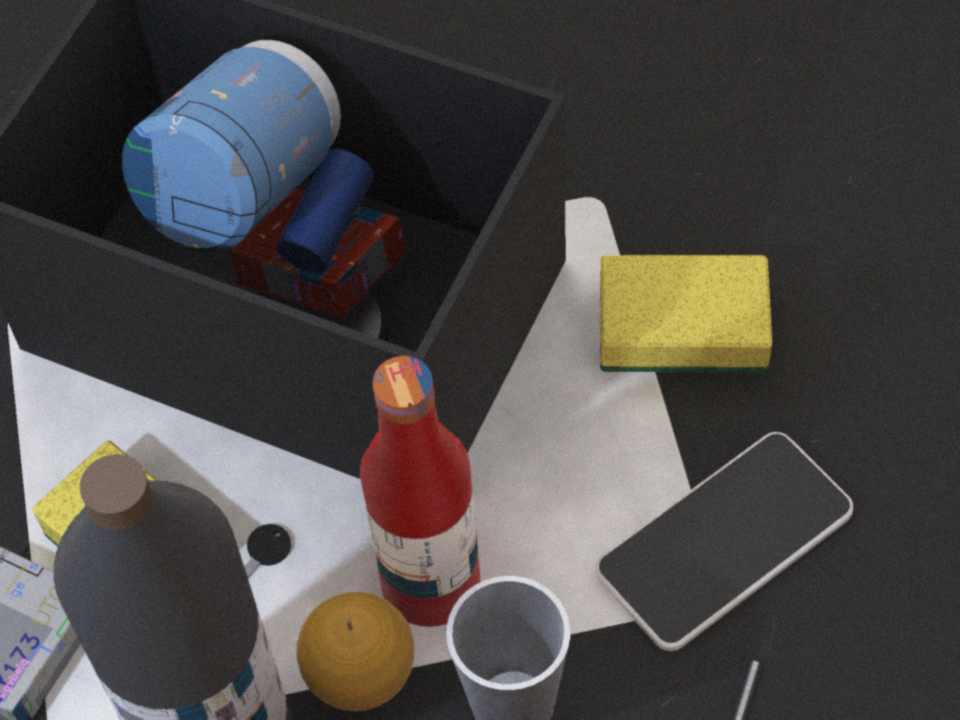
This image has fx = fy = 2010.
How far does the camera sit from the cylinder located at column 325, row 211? 1.2 meters
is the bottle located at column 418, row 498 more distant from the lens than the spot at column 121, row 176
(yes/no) No
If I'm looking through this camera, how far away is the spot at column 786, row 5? 1.4 meters
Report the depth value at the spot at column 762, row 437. 1.2 meters
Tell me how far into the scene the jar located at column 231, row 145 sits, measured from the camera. 1.1 meters
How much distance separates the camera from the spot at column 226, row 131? 1.1 meters
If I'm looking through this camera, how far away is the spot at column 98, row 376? 1.3 meters
